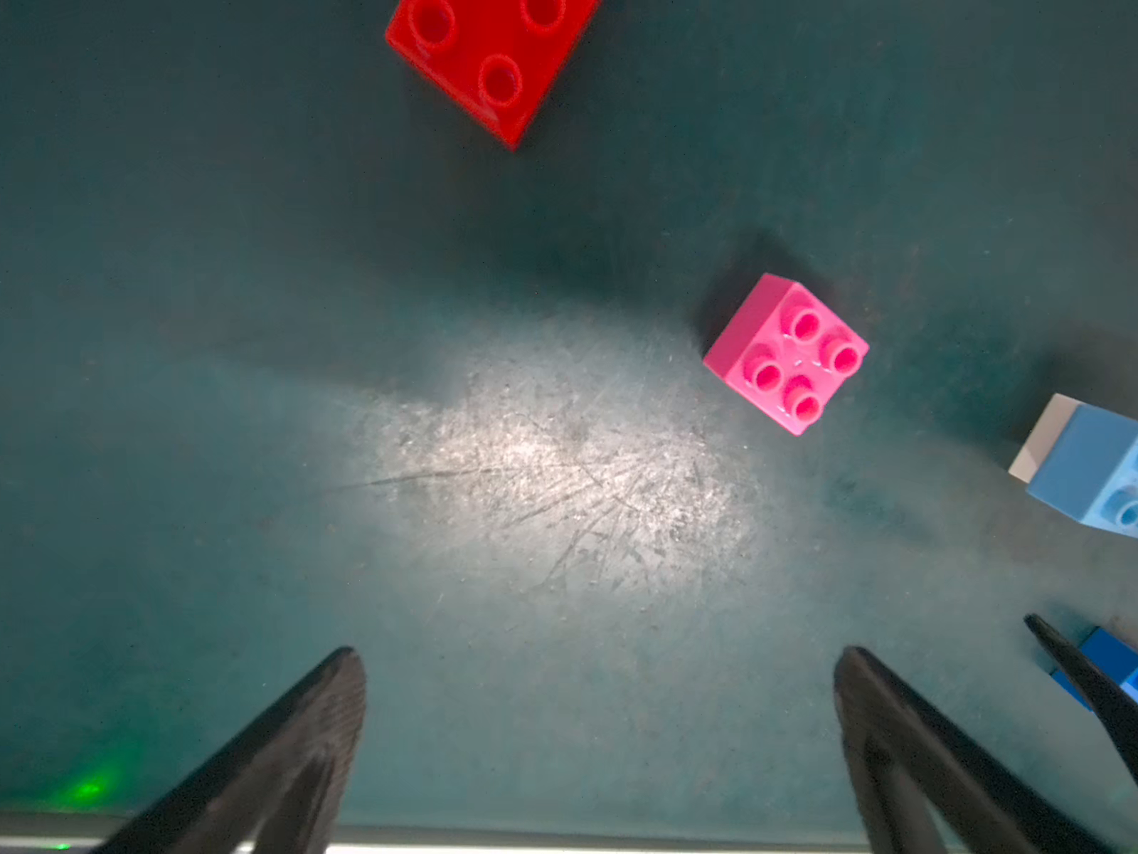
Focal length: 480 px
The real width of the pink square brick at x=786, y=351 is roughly 36 mm.
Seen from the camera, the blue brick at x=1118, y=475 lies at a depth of 150 mm.
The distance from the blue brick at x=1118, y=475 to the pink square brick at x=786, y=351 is 118 mm.
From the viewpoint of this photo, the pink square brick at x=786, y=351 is 133 mm away.
